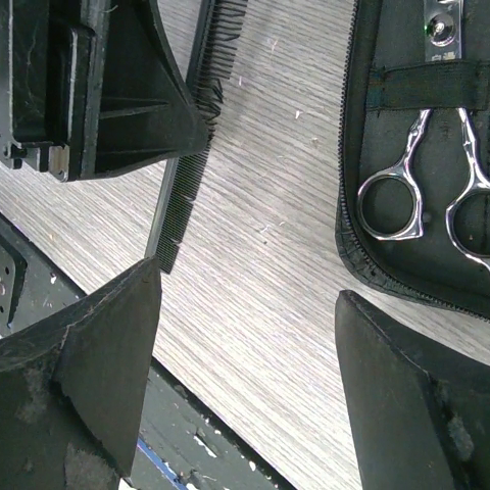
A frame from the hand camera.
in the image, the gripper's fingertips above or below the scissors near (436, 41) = below
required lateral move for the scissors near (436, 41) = right
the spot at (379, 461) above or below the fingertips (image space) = below
